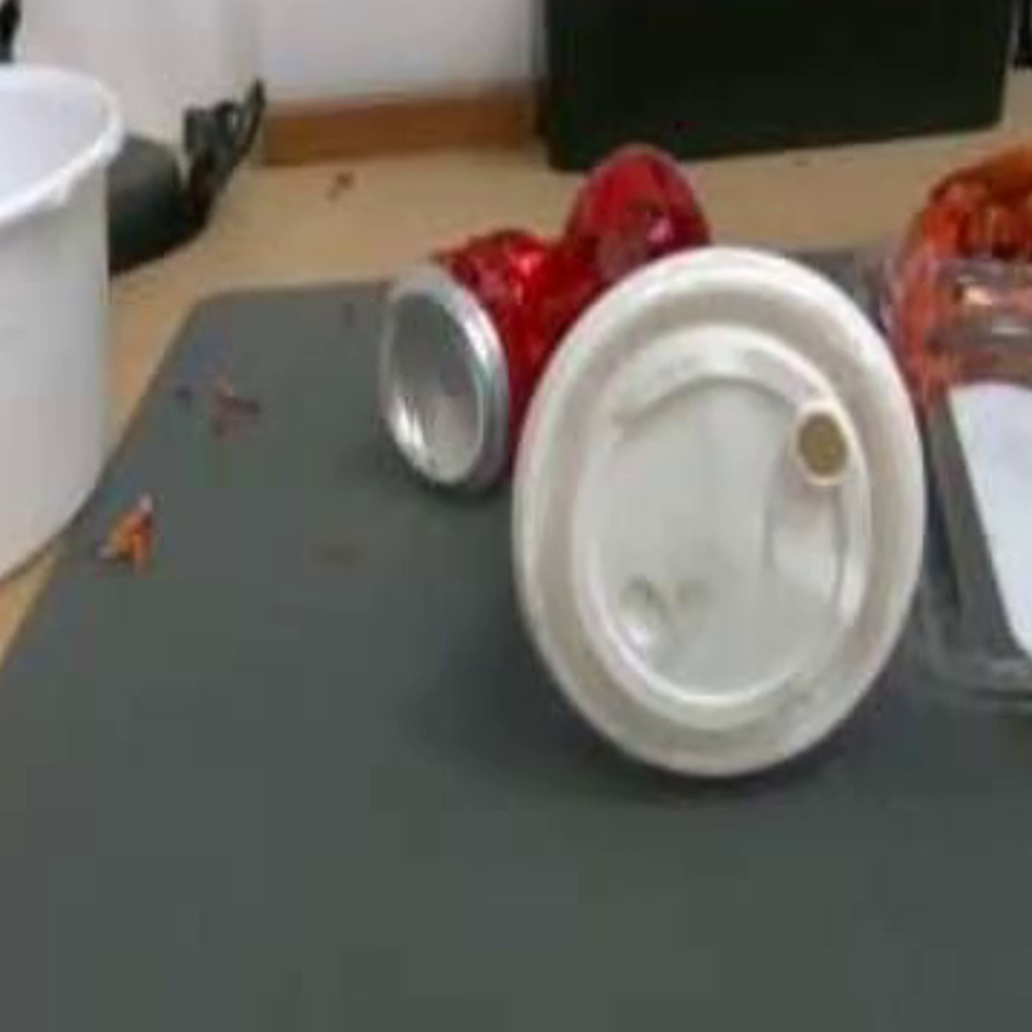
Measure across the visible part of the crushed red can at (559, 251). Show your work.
True size ≈ 13.7 cm
Endpoints: (395, 442), (649, 148)
Size in the image = √((649 - 395)² + (442 - 148)²) = 389 px
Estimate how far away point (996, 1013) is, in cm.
26.8
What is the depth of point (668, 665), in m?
0.315
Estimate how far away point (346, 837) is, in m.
0.332
